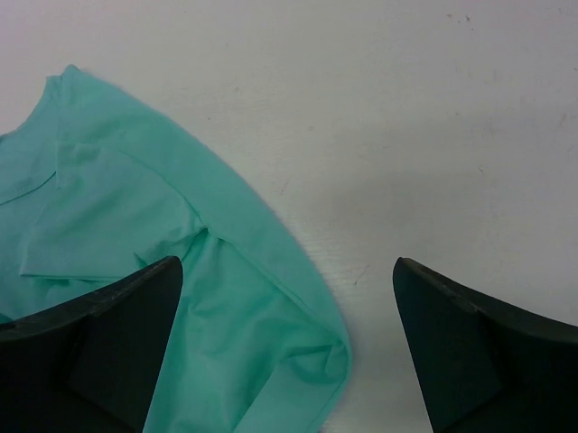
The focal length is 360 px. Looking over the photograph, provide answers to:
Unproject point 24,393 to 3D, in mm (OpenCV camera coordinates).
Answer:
(-48, 32, 64)

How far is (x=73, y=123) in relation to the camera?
0.36 metres

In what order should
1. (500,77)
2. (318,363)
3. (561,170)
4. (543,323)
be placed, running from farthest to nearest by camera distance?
(500,77)
(561,170)
(318,363)
(543,323)

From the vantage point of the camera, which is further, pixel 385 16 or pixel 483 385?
pixel 385 16

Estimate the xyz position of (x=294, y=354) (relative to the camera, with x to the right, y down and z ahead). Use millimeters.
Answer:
(6, 107, 270)

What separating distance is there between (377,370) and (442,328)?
7.37 inches

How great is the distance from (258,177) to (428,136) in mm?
151

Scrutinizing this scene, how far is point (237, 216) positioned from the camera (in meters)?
0.30

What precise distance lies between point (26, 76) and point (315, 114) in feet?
1.05

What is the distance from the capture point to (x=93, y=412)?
85 millimetres

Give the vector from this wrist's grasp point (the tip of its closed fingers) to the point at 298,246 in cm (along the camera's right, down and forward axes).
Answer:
(1.2, 0.7, 14.2)

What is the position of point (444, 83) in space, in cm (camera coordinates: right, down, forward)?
(14.0, -11.7, 31.3)

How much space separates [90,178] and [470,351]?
351 mm

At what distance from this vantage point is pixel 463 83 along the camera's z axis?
1.019 ft

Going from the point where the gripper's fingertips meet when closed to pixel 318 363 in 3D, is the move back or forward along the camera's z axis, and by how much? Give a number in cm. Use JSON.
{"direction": "forward", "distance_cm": 11.1}

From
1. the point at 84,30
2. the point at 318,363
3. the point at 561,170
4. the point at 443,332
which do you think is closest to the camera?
the point at 443,332

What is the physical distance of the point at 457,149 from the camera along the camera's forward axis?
0.30 meters

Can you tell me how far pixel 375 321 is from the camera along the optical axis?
10.76 inches

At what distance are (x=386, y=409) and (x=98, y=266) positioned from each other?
10.42 inches

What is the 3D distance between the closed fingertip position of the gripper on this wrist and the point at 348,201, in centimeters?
16.2

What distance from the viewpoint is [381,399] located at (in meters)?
0.26

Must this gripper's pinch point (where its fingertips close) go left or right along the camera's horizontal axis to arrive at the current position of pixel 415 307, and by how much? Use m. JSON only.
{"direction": "right", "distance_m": 0.047}

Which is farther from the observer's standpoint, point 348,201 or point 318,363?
point 348,201

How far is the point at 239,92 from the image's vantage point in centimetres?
34.0

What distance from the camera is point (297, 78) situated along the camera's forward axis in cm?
33.5

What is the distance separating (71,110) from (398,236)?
342mm

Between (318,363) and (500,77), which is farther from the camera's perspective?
(500,77)
